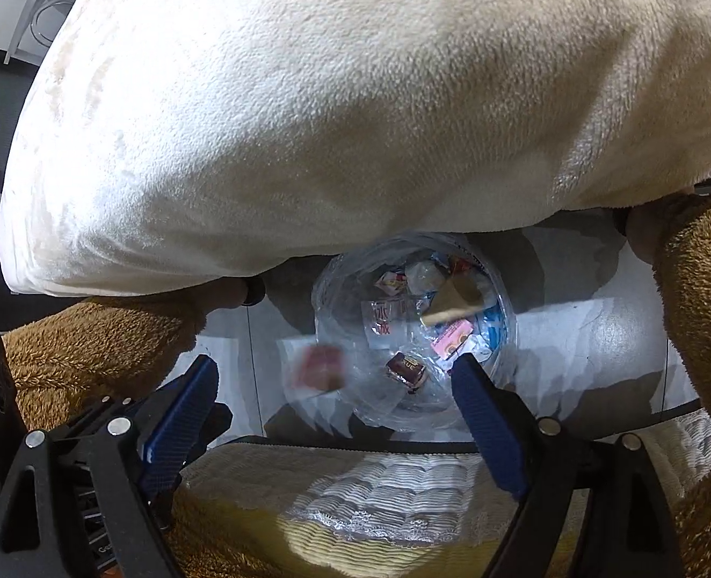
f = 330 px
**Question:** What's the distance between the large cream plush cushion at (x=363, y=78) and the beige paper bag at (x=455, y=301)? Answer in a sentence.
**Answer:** The distance is about 415 mm.

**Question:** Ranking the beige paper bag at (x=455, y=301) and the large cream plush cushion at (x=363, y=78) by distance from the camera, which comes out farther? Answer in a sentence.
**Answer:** I think the beige paper bag.

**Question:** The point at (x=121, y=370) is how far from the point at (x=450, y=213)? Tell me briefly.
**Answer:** Roughly 344 mm.

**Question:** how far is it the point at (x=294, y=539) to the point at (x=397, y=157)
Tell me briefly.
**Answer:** Looks like 319 mm.

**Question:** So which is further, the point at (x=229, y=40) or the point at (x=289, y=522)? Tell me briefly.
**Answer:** the point at (x=289, y=522)

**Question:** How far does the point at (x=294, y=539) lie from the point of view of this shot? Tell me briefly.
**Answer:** 240 mm from the camera.

